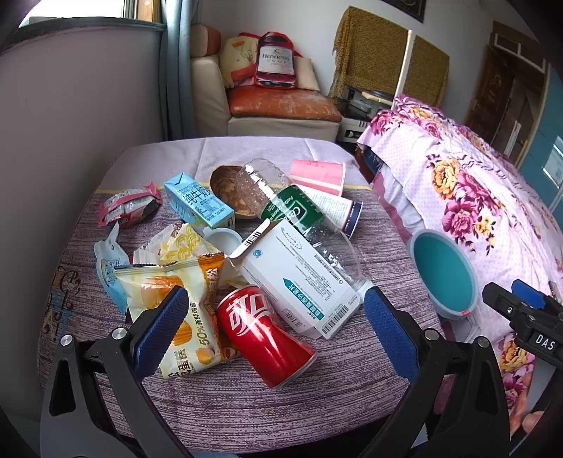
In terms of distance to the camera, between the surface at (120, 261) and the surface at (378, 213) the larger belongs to the surface at (378, 213).
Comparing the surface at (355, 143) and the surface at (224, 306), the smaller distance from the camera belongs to the surface at (224, 306).
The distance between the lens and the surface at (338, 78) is 1.33 m.
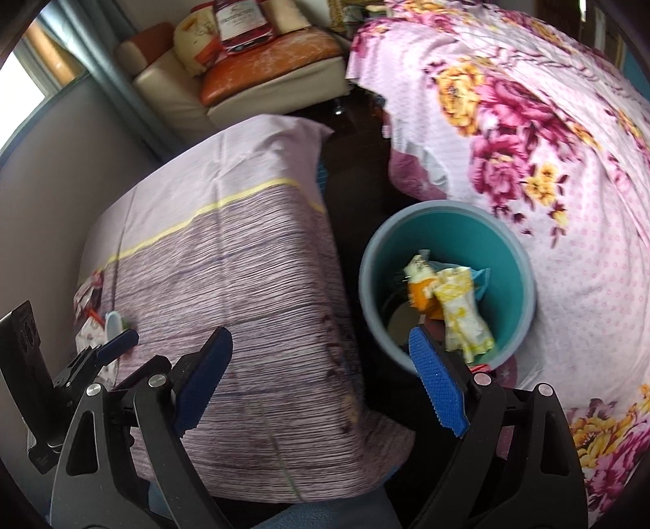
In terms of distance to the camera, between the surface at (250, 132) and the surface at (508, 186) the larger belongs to the surface at (250, 132).
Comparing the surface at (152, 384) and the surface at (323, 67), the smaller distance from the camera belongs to the surface at (152, 384).
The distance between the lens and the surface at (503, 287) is 0.30 m.
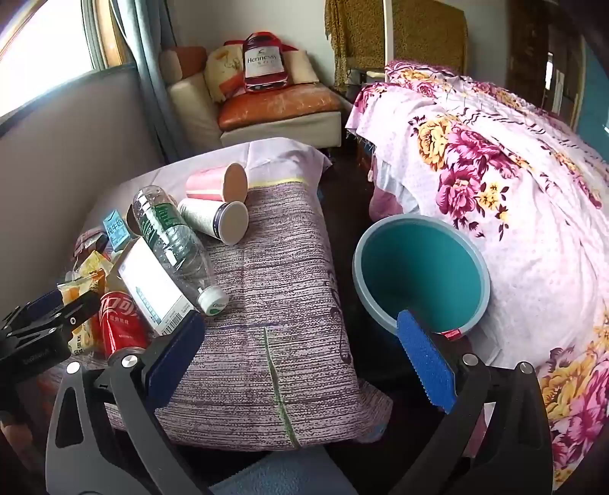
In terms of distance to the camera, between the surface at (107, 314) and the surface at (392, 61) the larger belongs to the surface at (392, 61).
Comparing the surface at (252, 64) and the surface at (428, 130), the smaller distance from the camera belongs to the surface at (428, 130).
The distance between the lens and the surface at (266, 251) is 0.30 m.
